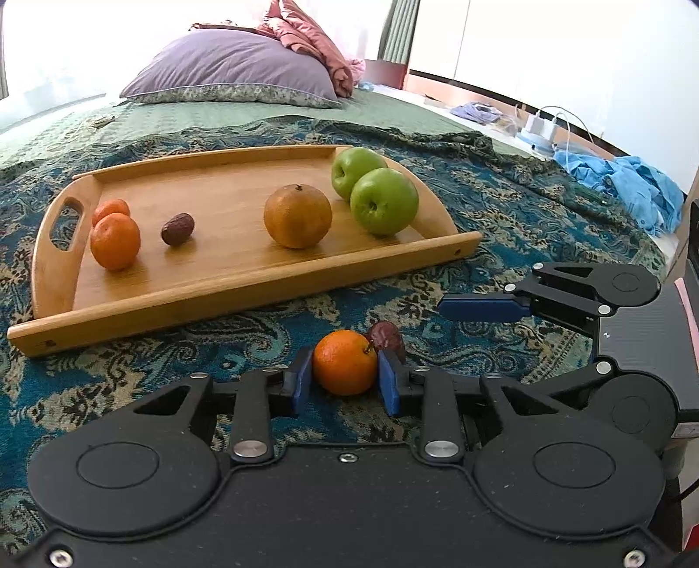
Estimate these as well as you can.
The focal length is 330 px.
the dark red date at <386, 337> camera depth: 17.1 centimeters
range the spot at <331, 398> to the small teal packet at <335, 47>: no small teal packet in this image
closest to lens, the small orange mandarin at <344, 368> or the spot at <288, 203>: the small orange mandarin at <344, 368>
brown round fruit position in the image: <297, 222>
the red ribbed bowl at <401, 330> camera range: red ribbed bowl not found
